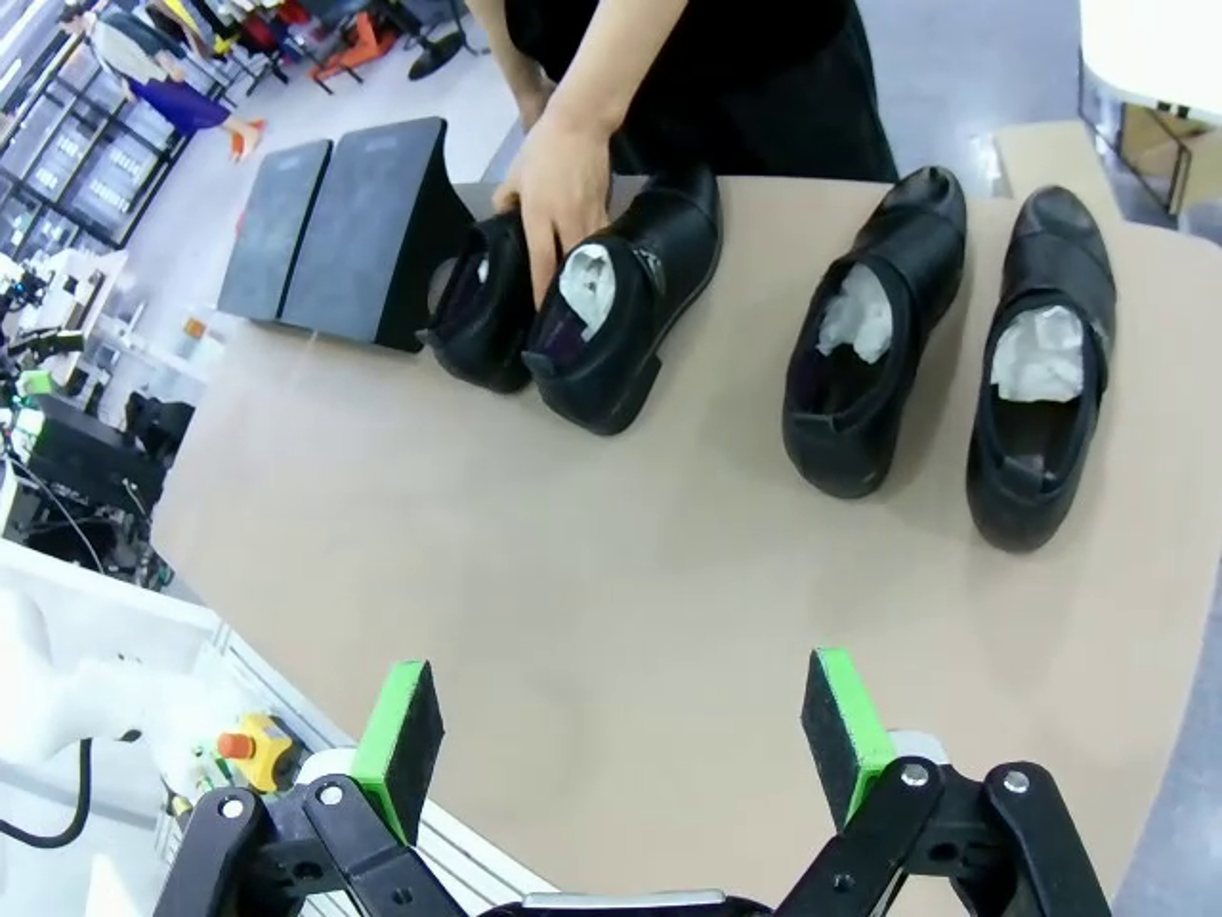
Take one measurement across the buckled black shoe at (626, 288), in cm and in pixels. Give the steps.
Actual size ≈ 9.7 cm
Endpoints: (568, 257), (679, 317)
Apparent size = sqrt((679 - 568)^2 + (317 - 257)^2) = 126 px
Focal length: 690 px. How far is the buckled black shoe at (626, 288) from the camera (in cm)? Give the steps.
Depth = focal length * actual size / apparent size = 690 * 9.7 / 126 = 53.1 cm
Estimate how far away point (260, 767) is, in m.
0.74
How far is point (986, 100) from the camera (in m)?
1.47
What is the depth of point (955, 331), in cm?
44.0
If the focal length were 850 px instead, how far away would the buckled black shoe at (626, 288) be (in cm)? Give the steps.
Depth = focal length * actual size / apparent size = 850 * 9.7 / 126 = 65.4 cm
